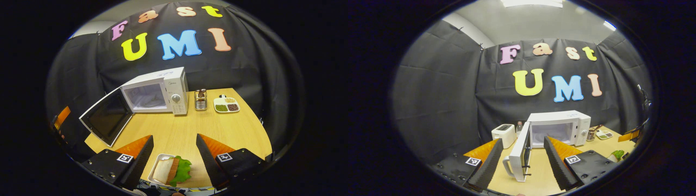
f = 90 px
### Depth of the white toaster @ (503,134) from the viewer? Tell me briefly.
Somewhere near 0.591 m.

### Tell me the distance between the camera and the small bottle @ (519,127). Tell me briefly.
Roughly 0.684 m.

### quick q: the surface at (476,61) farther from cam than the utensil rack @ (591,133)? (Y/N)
Y.

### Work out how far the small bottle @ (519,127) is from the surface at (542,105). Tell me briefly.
That's roughly 0.383 m.

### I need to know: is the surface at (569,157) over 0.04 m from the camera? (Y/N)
Y.

